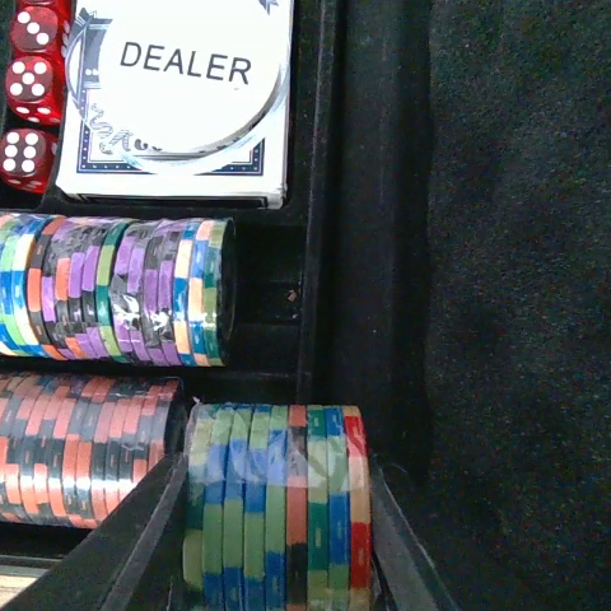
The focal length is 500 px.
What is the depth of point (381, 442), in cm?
11.7
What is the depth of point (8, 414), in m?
0.121
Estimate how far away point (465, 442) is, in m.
0.109
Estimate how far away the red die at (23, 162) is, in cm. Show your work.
Actual span ≈ 1.8 cm
Endpoints: (17, 187), (32, 130)
Span in pixels = √((32 − 17)² + (187 − 130)²) = 59 px
Distance = focal length × actual span ÷ span in pixels = 500 × 1.8 ÷ 59 = 15.3 cm
